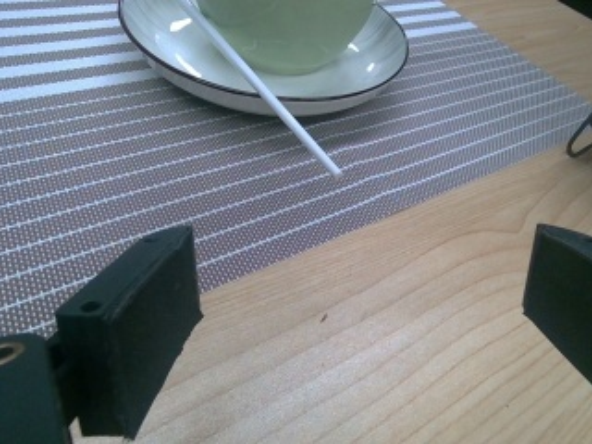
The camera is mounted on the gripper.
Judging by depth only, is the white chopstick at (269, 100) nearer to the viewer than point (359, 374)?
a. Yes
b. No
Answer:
b
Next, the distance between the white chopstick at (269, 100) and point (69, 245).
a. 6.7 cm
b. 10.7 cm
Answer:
b
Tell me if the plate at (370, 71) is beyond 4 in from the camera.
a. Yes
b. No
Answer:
a
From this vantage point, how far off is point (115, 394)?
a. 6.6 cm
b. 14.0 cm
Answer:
a
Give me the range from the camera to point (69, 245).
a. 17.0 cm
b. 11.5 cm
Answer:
a
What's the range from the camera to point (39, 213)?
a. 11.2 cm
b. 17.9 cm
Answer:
b
